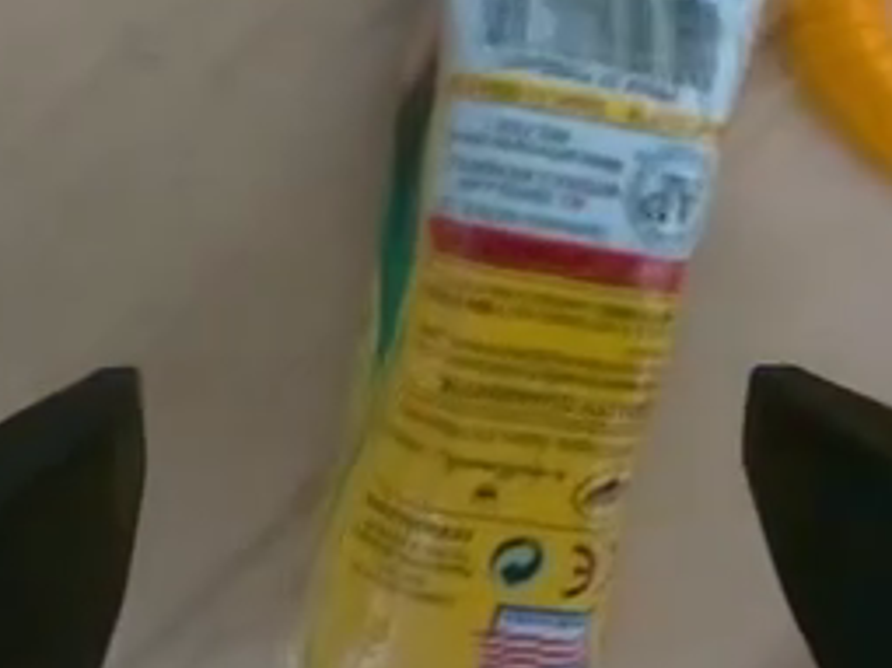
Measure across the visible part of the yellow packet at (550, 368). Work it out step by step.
Physical size ≈ 3.0 cm
Opposite edges: (373, 329), (653, 391)
Apparent size = sqrt((653 - 373)^2 + (391 - 329)^2) = 287 px
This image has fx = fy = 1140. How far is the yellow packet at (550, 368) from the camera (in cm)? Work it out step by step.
Distance = focal length * physical size / apparent size = 1140 * 3.0 / 287 = 11.9 cm
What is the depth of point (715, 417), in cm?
13.4
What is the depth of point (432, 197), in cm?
11.4
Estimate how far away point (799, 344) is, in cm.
13.4
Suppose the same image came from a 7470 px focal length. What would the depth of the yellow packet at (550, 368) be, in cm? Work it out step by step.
Distance = focal length * physical size / apparent size = 7470 * 3.0 / 287 = 78.1 cm
